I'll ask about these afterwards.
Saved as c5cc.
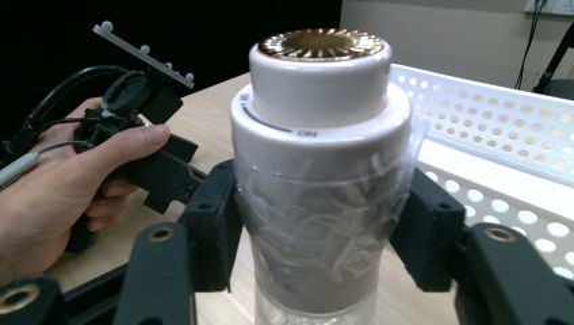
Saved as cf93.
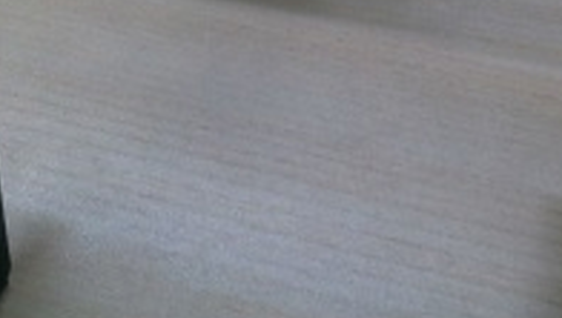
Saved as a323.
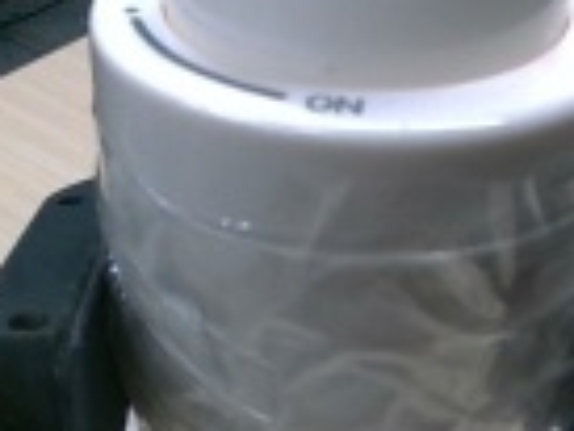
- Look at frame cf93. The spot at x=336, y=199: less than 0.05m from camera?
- No.
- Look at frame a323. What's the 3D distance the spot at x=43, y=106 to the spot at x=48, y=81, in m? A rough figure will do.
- The distance is about 0.03m.
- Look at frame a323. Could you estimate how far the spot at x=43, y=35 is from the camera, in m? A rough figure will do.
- Roughly 1.85m from the viewpoint.
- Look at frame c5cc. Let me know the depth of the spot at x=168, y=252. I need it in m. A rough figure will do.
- Somewhere near 0.06m.
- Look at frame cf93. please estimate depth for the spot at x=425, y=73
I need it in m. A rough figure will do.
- I'd estimate 0.12m.
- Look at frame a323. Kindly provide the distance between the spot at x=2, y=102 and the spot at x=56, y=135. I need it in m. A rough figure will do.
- My estimate is 0.05m.
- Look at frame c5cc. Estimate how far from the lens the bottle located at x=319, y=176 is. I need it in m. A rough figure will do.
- The depth is 0.06m.
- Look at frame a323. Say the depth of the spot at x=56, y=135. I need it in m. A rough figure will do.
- Somewhere near 0.53m.
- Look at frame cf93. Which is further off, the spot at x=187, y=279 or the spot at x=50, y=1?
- The spot at x=50, y=1 is more distant.
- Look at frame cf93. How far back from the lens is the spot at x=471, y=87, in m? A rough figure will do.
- Estimated at 0.11m.
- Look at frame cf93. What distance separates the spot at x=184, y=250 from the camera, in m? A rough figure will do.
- Roughly 0.10m.
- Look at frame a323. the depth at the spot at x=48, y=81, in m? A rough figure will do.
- Its depth is about 0.58m.
